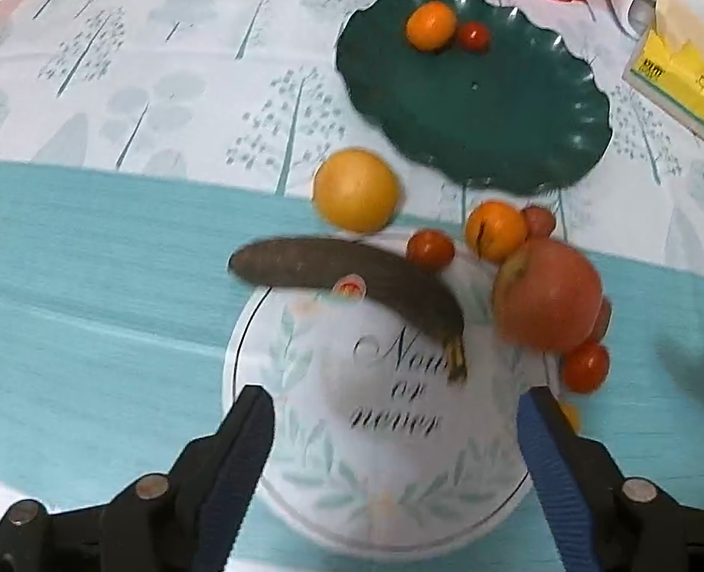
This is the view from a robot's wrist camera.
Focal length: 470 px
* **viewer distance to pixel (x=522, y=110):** 365mm.
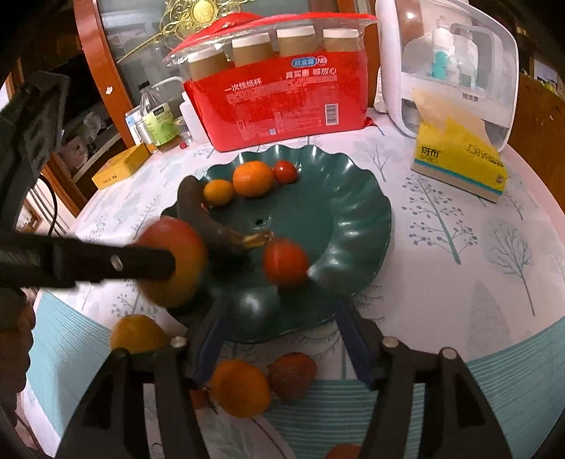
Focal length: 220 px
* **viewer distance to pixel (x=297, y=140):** 332mm.
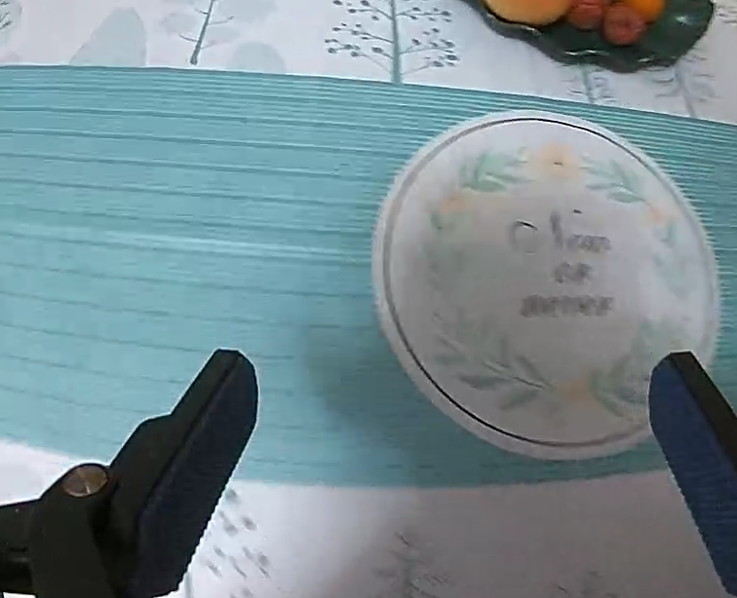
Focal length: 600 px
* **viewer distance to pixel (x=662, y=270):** 318mm.
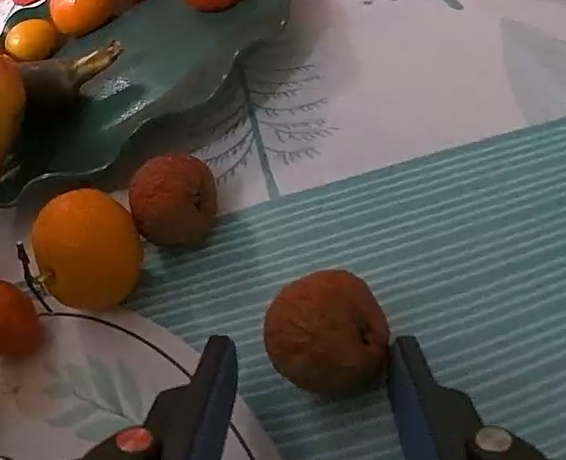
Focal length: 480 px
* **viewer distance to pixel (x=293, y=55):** 218mm.
